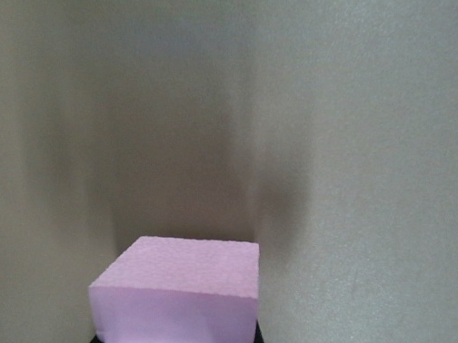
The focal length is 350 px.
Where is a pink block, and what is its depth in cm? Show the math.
Location: (174, 304)
Edges: (96, 331), (253, 331)
Span in the image = 253 - 96 = 157 px
Actual span ≈ 5.5 cm
Distance from the camera = focal length × actual span / span in the image = 350 × 5.5 / 157 = 12.3 cm
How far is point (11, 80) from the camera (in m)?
0.182
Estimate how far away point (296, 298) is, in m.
0.180
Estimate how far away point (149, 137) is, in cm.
17.6
